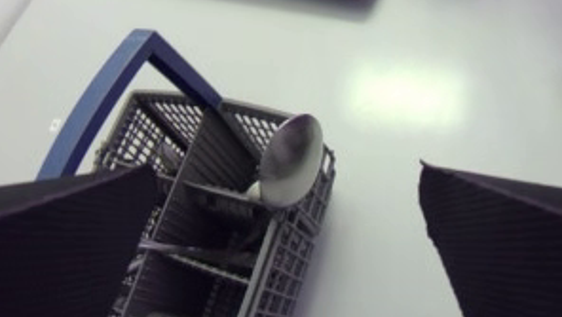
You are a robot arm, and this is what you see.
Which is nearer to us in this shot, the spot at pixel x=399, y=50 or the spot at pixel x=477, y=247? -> the spot at pixel x=477, y=247
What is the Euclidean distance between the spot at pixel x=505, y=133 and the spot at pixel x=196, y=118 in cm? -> 26.7 centimetres
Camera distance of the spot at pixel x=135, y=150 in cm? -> 33.9 centimetres
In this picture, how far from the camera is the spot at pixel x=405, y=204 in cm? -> 35.2 centimetres
